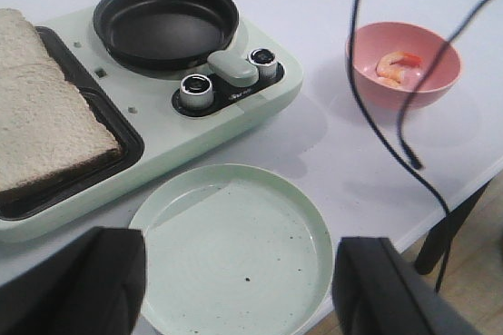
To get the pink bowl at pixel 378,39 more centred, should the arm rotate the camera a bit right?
yes

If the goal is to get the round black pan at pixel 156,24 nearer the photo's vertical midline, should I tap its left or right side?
left

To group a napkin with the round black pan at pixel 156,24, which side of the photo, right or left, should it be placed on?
left

